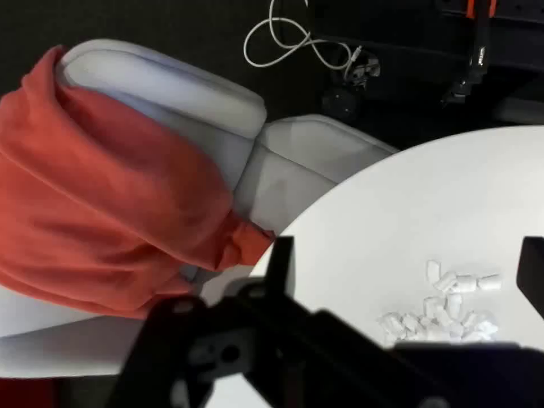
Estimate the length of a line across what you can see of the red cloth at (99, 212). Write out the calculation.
True size ≈ 31.6 cm
Edges: (37, 298), (163, 127)
Apparent size = √((163 − 37)² + (298 − 127)²) = 212 px
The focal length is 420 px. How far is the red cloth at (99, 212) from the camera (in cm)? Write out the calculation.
Distance = focal length × true size / apparent size = 420 × 31.6 / 212 = 62.6 cm
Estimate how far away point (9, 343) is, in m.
0.65
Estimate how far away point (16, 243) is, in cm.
58.2
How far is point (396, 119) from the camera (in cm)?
130.3
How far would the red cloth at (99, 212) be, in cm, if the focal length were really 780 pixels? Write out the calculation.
Distance = focal length × true size / apparent size = 780 × 31.6 / 212 = 116.3 cm
